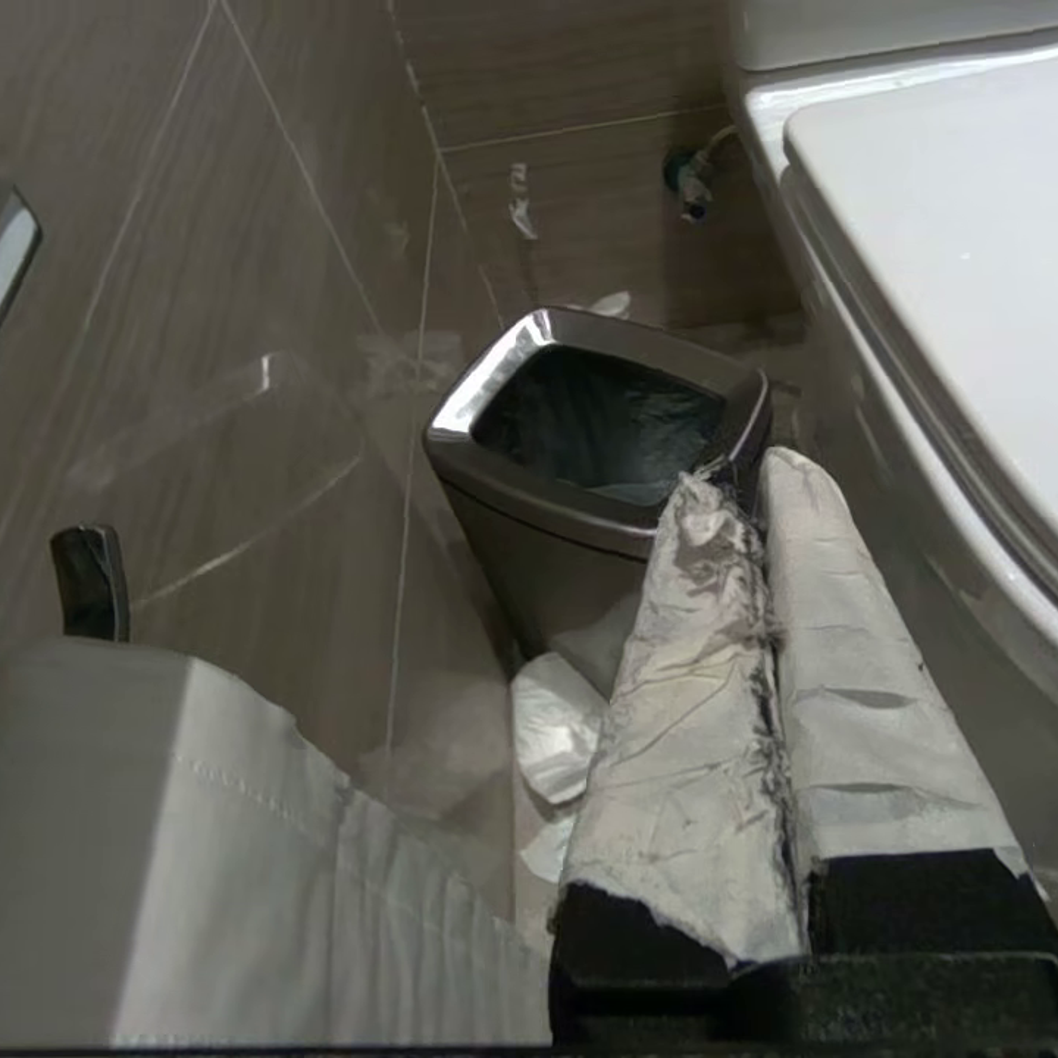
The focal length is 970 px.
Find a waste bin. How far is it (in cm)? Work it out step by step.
Position in the image: (594, 406)
Edges: (494, 588), (682, 340)
Size in pixels = √((682 - 494)² + (588 - 340)²) = 311 px
Actual size ≈ 25.5 cm
Depth = focal length × actual size / size in pixels = 970 × 25.5 / 311 = 79.5 cm
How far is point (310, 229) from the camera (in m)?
0.599
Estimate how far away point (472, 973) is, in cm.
35.6
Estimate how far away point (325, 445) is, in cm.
57.5
